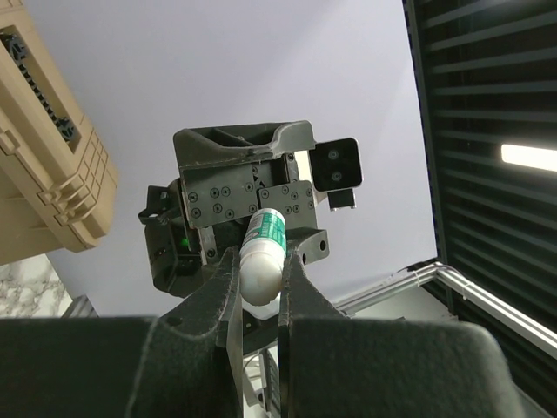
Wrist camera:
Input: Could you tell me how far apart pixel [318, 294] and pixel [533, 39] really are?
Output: 2500 millimetres
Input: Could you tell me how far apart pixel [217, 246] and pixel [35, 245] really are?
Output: 438 millimetres
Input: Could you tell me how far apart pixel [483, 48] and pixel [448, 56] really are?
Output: 284 millimetres
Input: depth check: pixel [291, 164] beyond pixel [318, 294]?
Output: Yes
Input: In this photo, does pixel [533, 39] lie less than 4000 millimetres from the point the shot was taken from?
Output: Yes
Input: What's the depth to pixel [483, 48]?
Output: 2186 millimetres
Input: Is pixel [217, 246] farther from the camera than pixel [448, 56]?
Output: No
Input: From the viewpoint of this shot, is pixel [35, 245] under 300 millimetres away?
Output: No
